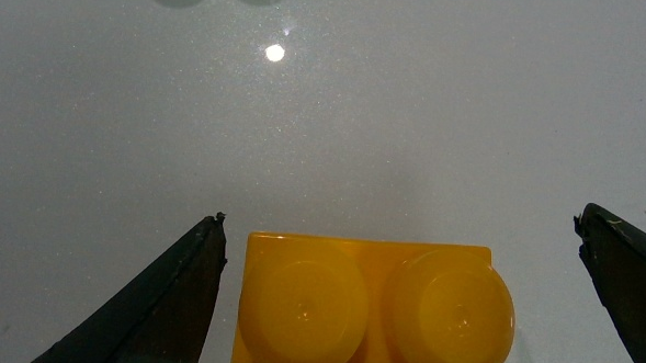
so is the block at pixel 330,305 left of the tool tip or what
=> Yes
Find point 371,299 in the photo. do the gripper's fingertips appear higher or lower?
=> Higher
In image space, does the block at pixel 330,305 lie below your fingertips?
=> Yes
